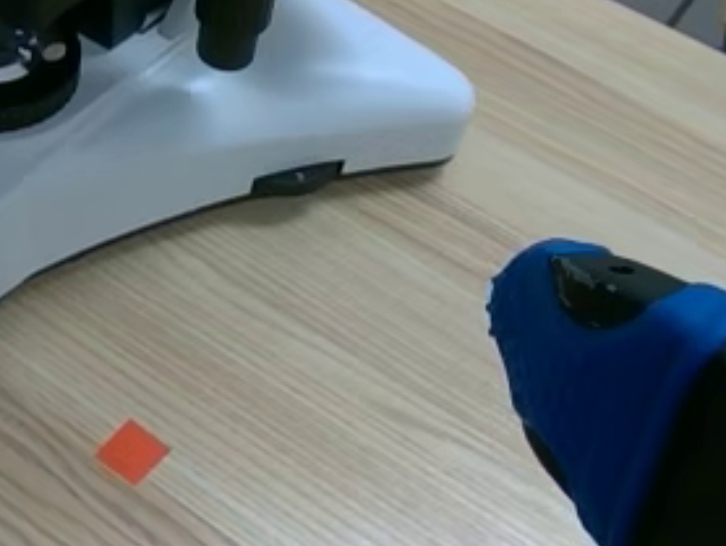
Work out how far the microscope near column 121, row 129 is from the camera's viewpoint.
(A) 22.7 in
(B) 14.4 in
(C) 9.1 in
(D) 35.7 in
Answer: B
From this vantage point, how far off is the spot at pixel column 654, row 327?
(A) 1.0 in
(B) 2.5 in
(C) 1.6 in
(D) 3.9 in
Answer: D
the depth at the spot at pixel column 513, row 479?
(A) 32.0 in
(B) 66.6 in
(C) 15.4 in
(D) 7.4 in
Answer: C
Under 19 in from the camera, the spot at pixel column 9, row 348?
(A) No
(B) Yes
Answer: B
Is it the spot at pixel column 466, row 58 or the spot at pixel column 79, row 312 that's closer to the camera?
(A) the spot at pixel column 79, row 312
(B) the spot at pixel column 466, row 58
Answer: A
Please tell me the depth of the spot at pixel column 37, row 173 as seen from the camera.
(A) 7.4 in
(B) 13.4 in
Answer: B
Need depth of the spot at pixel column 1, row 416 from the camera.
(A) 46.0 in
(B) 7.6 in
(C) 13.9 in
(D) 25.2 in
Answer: C
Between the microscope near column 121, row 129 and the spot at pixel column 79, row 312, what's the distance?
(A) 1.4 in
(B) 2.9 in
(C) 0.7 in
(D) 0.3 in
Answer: B
